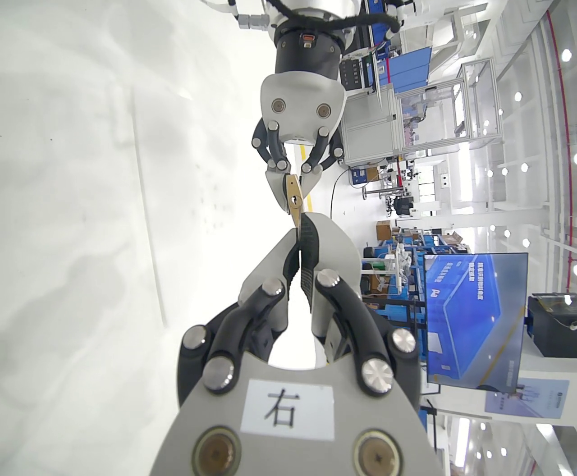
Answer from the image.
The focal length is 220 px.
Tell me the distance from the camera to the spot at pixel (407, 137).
9.1 feet
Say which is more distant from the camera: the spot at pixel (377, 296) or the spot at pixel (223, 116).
the spot at pixel (377, 296)
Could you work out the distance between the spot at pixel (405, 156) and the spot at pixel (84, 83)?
11.2 feet
